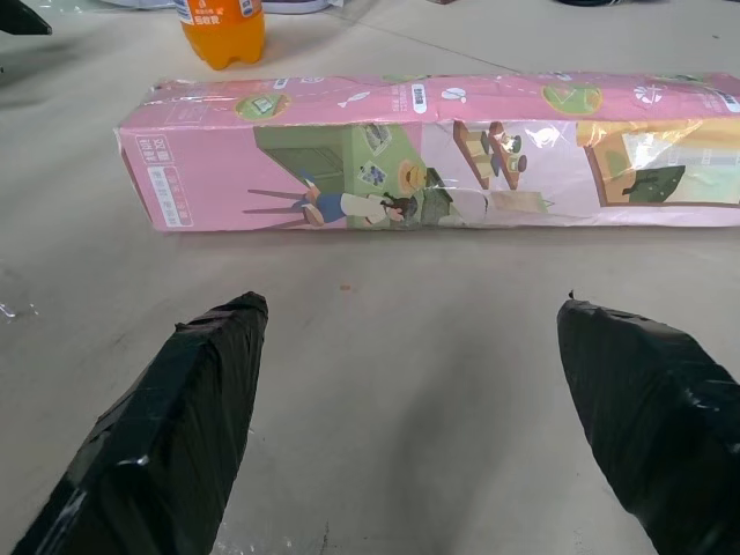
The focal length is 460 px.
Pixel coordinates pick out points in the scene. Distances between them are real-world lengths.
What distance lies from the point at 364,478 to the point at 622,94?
0.175 metres

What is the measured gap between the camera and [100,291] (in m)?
0.196

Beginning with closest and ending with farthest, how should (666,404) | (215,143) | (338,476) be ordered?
(666,404), (338,476), (215,143)

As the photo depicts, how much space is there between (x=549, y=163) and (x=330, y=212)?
0.304ft

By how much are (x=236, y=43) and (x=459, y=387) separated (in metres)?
0.290

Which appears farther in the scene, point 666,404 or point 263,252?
point 263,252

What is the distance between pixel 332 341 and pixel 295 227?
6.1 centimetres

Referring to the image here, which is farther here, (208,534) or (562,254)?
(562,254)

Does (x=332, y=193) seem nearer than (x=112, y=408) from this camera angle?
No

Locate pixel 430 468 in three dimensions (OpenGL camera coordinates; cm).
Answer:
(1.9, -5.7, -13.5)

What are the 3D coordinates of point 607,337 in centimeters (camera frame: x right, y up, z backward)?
(4.4, -1.1, -8.2)

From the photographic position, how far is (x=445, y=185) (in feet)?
0.622

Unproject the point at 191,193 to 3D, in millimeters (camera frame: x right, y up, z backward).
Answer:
(-75, 36, -196)

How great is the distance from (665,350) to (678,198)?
0.153m

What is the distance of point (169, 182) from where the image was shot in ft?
0.639

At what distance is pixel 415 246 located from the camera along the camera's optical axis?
0.674 feet

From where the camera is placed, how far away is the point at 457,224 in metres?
0.201

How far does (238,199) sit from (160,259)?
49 mm

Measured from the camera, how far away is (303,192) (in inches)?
7.66

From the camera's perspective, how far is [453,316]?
0.581ft

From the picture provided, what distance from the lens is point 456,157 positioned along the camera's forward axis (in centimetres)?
18.4

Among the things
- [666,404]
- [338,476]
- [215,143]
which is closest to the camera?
[666,404]

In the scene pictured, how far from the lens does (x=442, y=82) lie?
195 mm
